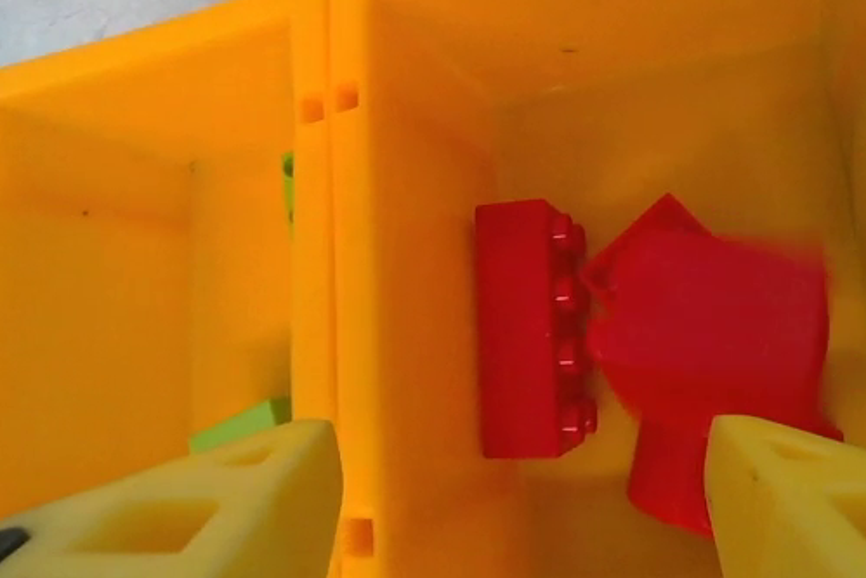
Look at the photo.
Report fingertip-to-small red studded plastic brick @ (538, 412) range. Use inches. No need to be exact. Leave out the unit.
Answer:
3
